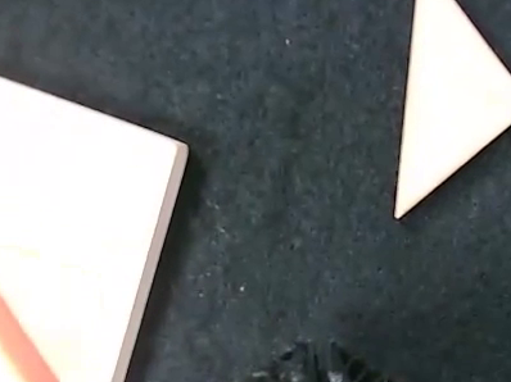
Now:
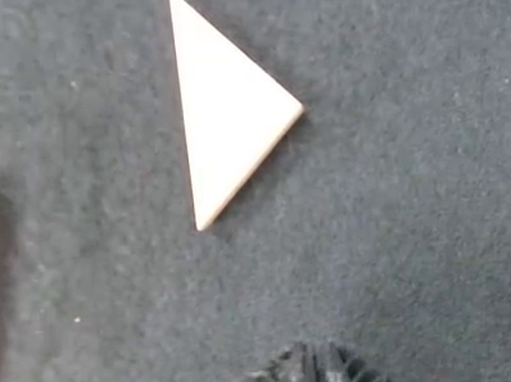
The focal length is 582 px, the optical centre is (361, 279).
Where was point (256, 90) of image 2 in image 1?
[488, 82]
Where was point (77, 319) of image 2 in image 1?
[242, 288]
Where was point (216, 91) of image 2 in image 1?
[446, 77]
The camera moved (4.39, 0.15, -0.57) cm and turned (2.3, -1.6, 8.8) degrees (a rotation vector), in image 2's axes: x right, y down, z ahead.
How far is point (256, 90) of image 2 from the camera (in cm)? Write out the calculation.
In image 1: (488, 82)
Lens distortion: small
With the camera's turn undone = (488, 82) rotated by (-2.3, 1.6, -8.8) degrees = (474, 88)
Disparity in x = 474 - 256 = 218 px
Pixels from centre = 474 - 361 = 113 px
Depth = (focal length × move right - pixels from centre × move ahead) / disparity = (582 × 4.39 - 113 × (-0.57)) / 218 = (2554.98 - (-64.41)) / 218 = 2619.39 / 218 = 12.0 cm
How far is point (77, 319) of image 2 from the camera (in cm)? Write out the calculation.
In image 1: (242, 288)
Lens distortion: small
With the camera's turn undone = (242, 288) rotated by (-2.3, 1.6, -8.8) degrees = (263, 328)
Disparity in x = 263 - 77 = 186 px
Pixels from centre = 263 - 361 = -98 px
Depth = (focal length × move right - pixels from centre × move ahead) / disparity = (582 × 4.39 - (-98) × (-0.57)) / 186 = (2554.98 - 55.86) / 186 = 2499.12 / 186 = 13.4 cm
